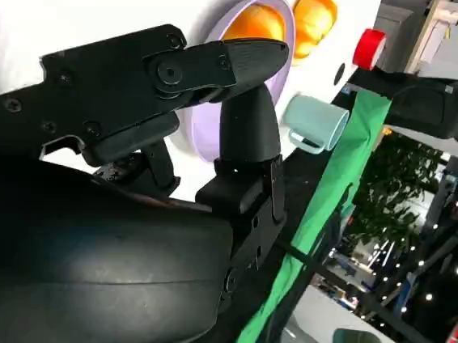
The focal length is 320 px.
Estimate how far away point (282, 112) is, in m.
0.57
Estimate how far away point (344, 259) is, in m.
4.87
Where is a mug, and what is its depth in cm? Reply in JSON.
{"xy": [315, 123], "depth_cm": 55.0}
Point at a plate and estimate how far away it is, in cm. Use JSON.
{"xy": [201, 124], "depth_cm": 34.8}
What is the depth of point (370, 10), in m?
0.73
